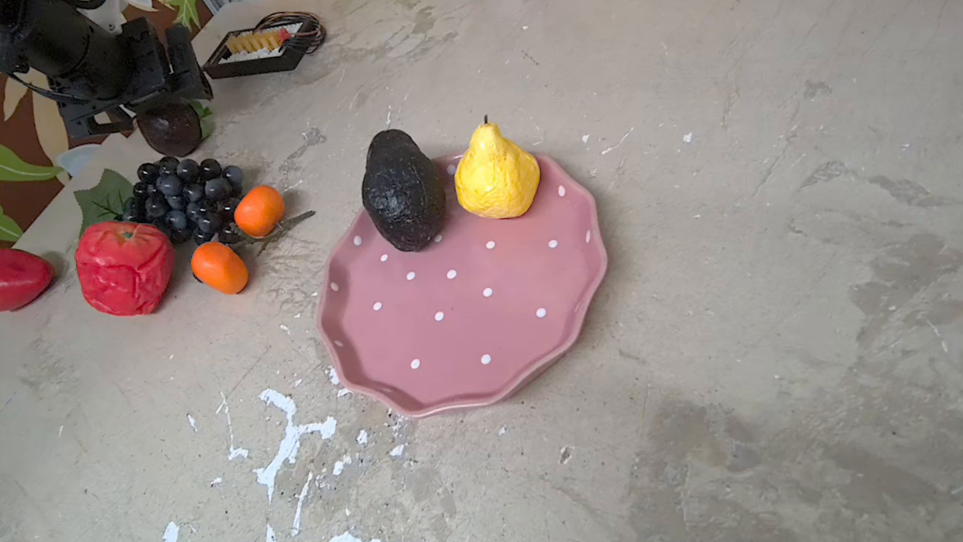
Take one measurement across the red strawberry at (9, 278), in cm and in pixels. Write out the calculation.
Physical size ≈ 5.8 cm
Edge pixels: (9, 248), (9, 310)
Apparent size = 310 − 248 = 62 px
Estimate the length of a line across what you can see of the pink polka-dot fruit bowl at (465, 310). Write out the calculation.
Physical size ≈ 19.0 cm
Edge pixels: (321, 338), (607, 251)
Apparent size = √((607 − 321)² + (338 − 251)²) = 299 px
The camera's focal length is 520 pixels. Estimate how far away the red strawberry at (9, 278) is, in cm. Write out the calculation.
Distance = focal length × physical size / apparent size = 520 × 5.8 / 62 = 48.6 cm
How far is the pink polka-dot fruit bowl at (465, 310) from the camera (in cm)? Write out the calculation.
Distance = focal length × physical size / apparent size = 520 × 19.0 / 299 = 33.0 cm
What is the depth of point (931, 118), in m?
0.313
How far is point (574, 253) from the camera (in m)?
0.333
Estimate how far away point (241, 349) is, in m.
0.401
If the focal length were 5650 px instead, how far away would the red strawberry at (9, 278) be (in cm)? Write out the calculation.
Distance = focal length × physical size / apparent size = 5650 × 5.8 / 62 = 528.5 cm
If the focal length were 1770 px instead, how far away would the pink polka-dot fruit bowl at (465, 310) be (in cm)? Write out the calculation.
Distance = focal length × physical size / apparent size = 1770 × 19.0 / 299 = 112.5 cm
